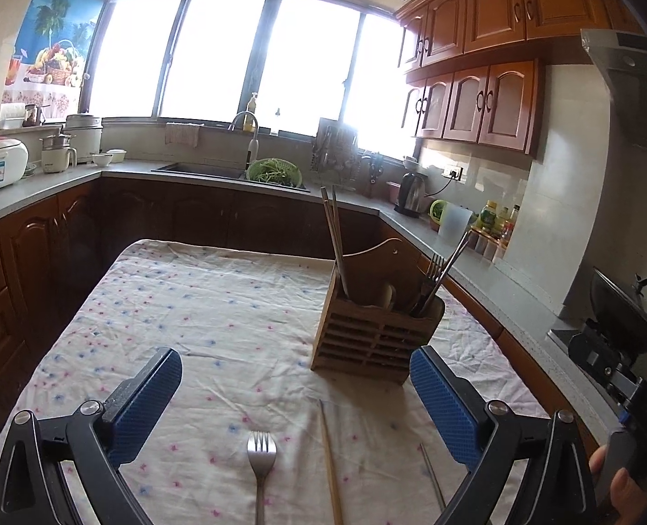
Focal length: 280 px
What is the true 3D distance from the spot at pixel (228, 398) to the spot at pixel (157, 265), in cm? 34.4
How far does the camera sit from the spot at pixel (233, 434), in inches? 9.5
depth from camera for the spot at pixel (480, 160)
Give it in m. 1.390
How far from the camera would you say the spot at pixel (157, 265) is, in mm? 497
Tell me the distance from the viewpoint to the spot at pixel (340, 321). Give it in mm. 338
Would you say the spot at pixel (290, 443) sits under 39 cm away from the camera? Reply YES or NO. YES
